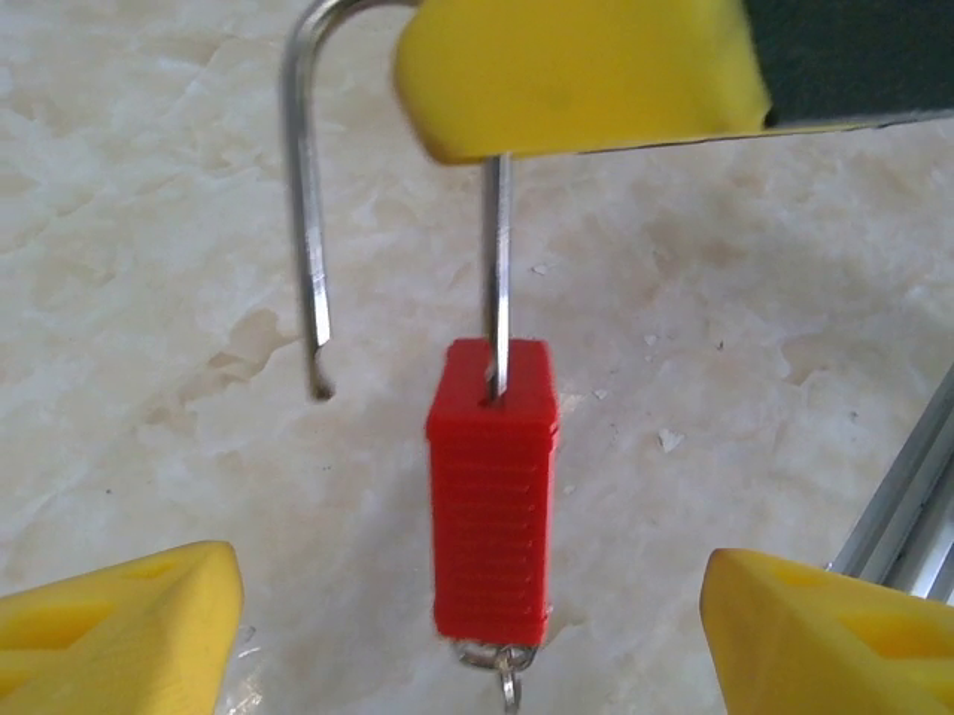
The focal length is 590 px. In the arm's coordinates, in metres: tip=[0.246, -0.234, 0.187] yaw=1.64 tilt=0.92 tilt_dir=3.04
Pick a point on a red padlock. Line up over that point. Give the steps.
Red padlock: pixel (494, 492)
Spot straight below the gripper: (461, 581)
Error right in the picture ≈ 0.003 m
Error up in the picture ≈ 0.012 m
Picture right, in the arm's axes = (cos(yaw), sin(yaw)) = (cos(1.64), sin(1.64)) = (-0.069, 0.998)
Picture up, in the arm's axes = (-sin(yaw), cos(yaw)) = (-0.998, -0.069)
Move = error right * picture right + error up * picture up = 0.003 * (-0.069, 0.998) + 0.012 * (-0.998, -0.069) = (-0.012, 0.002) m
Goal = tip + move = (0.246, -0.234) + (-0.012, 0.002) = (0.234, -0.232) m
Distance to move = sqrt((-0.012)^2 + 0.002^2) = 0.012 m
Lined up before moving (within 0.02 m)? 0.012 < 0.02, so yes
